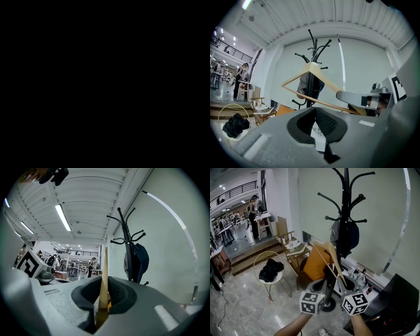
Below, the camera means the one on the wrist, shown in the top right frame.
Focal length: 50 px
Q: Is it the spot at pixel column 269, row 97 or the spot at pixel column 285, row 102 that's farther from the camera? Answer in a sentence.
A: The spot at pixel column 269, row 97 sits farther back.
Q: With the spot at pixel column 341, row 94 as zero, what's the depth of the spot at pixel column 282, row 91 in centimeters? Tell me briefly.
A: Approximately 90.7 centimeters.
Q: How far off is the spot at pixel column 294, row 46 from whoever took this picture in centimeters? Answer in a sentence.
A: I'd say 125.7 centimeters.
Q: Who is nearer to the camera, the spot at pixel column 346, row 49 or the spot at pixel column 297, row 47? Answer in a sentence.
A: That would be the spot at pixel column 346, row 49.
Q: What's the 3D distance the spot at pixel column 346, row 49 to the spot at pixel column 285, row 102 in centimeters? Answer in a sentence.
A: My estimate is 178.5 centimeters.
Q: Please give distance of the spot at pixel column 282, row 91 from the spot at pixel column 294, row 46. (in centimeters) Answer in a sentence.
A: I'd say 135.5 centimeters.
Q: Distance from the spot at pixel column 269, row 97 to the spot at pixel column 297, row 47 in centimeters? Tell me briefly.
A: Just about 168.6 centimeters.
